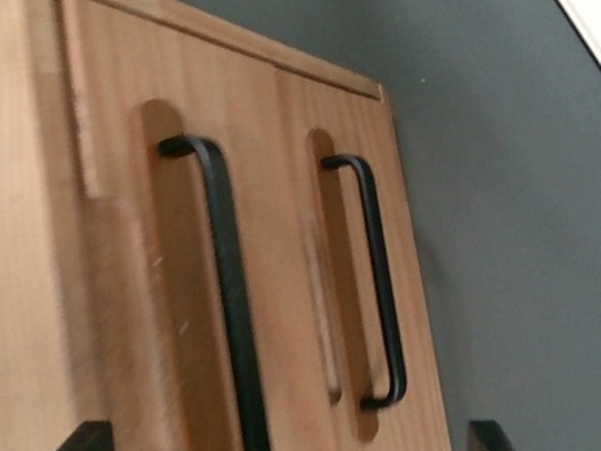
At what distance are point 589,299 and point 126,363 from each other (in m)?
0.339

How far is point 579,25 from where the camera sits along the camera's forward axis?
1.405 ft

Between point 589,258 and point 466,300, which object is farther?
point 466,300

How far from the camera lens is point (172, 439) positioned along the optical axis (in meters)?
0.251

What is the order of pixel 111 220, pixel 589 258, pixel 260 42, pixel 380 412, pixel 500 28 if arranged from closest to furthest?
pixel 111 220 → pixel 260 42 → pixel 380 412 → pixel 589 258 → pixel 500 28

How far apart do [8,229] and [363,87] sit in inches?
12.17

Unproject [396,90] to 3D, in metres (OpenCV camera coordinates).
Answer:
(0.083, -0.116, 0.515)

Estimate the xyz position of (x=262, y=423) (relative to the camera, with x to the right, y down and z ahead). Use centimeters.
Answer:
(-1.6, 8.5, 25.6)

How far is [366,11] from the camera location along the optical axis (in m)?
0.528

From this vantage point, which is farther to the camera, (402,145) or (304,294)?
(402,145)

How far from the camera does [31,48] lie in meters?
0.239

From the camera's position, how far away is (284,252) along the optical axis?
1.139 ft

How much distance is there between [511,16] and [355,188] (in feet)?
0.611

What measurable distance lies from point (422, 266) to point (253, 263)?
22.4cm

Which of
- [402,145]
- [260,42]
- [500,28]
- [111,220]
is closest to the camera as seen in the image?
[111,220]

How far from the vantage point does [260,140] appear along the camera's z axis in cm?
34.8

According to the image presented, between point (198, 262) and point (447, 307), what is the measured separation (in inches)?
10.95

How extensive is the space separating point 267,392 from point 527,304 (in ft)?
0.796

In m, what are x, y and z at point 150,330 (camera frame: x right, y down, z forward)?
(-0.063, 0.044, 0.254)

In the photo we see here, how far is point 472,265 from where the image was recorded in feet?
1.577

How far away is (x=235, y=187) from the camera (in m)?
0.321

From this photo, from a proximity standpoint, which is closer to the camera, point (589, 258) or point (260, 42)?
point (260, 42)

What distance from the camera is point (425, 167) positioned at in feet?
1.643
